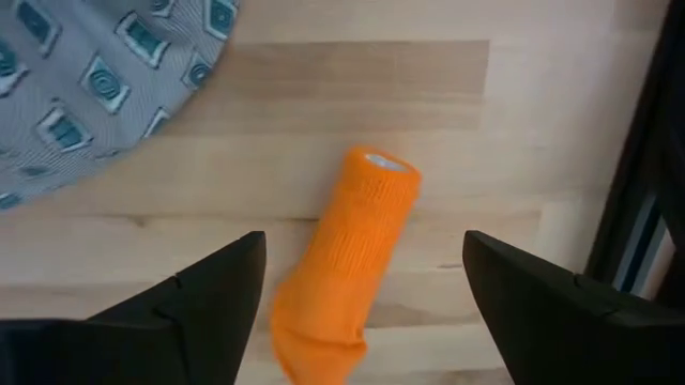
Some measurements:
1. How far is the orange tapered tube located at (348, 251) beyond where the jaws currently end, along the gripper axis?
[1] 3.8 inches
[2] 2.7 inches
[3] 1.8 inches
[4] 1.3 inches
[2] 2.7 inches
2. Where do I need to move, side to side and up and down, to be pointing at the orange tapered tube located at (348, 251)?
[1] left 0.3 inches; up 1.6 inches
[2] left 0.3 inches; down 1.6 inches
[2] left 0.3 inches; down 1.6 inches
